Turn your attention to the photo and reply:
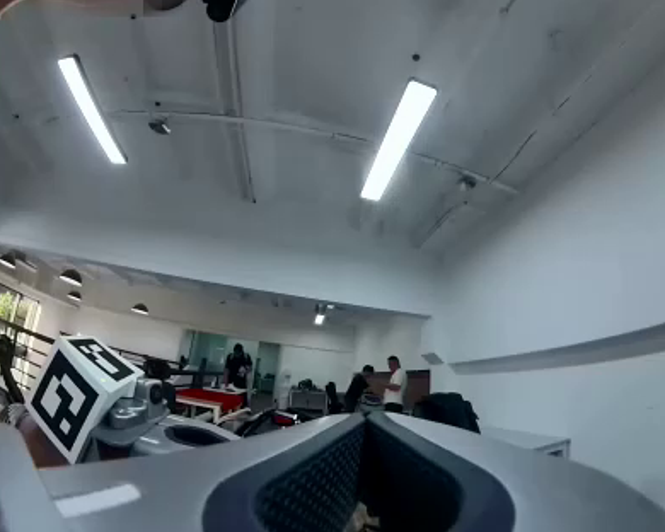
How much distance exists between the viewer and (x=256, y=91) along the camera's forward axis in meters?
2.13

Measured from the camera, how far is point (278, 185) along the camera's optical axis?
325.1 cm

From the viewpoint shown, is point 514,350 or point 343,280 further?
point 343,280

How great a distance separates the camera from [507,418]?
1.92 m

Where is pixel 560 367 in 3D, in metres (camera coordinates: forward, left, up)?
(1.517, -1.847, -0.815)

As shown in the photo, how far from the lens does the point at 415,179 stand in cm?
273.7

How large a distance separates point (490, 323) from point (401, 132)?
2069mm

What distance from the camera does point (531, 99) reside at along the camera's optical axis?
1.54 metres

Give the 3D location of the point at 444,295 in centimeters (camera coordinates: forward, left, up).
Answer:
(339.3, -157.3, -41.2)

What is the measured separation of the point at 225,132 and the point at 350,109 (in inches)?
51.24

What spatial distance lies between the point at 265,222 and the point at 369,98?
2.08 m

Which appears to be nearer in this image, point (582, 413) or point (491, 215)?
point (582, 413)

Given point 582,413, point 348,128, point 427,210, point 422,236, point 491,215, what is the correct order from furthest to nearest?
point 422,236 → point 427,210 → point 491,215 → point 348,128 → point 582,413

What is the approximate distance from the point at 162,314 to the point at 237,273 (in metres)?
3.06

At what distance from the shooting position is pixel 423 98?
4.639 feet

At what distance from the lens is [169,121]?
8.139 feet

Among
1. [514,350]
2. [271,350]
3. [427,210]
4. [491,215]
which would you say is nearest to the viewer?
[514,350]

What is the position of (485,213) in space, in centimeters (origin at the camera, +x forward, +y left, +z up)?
(269.0, -177.4, 64.7)

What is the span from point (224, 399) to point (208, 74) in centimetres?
367.6

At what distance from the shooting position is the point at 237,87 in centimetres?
207.3

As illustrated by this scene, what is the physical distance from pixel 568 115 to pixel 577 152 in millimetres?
342

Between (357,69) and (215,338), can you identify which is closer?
(357,69)

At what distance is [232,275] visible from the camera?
10.486ft
